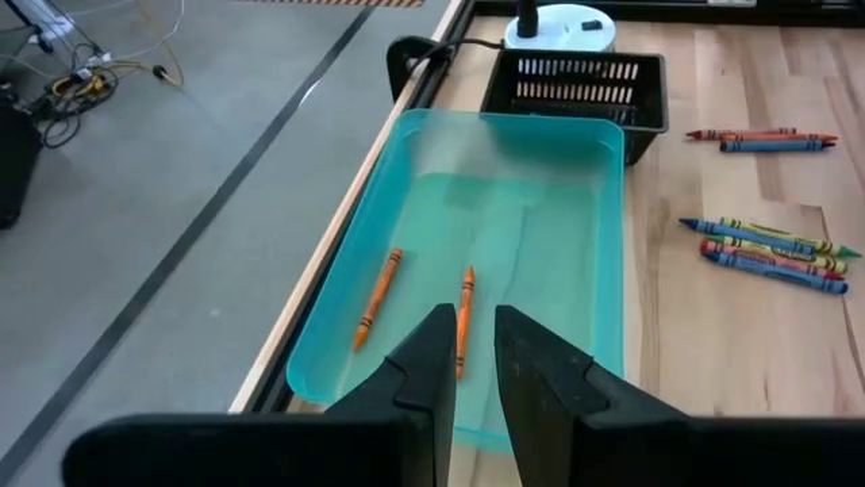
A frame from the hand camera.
Operator: In comparison with the teal tray located at <491, 196>, is the green crayon located at <825, 248> positioned left or right in the photo?
Robot: right
Operator: Straight-line distance from the fingertips of the gripper to the orange crayon located at <395, 257>: at most 20 centimetres? True or false?
Robot: false
Operator: What horizontal direction, left or right, takes the red crayon located at <710, 245> to the teal tray located at <491, 196> in this picture?
Robot: left
Operator: Is 49 centimetres of forward travel too little to carry the fingertips to the point where they line up with the green crayon located at <825, 248>? True or false?
Robot: false
Operator: do the fingertips overshoot the teal tray located at <491, 196> when the gripper goes 10 centimetres forward? True or false?
Robot: false
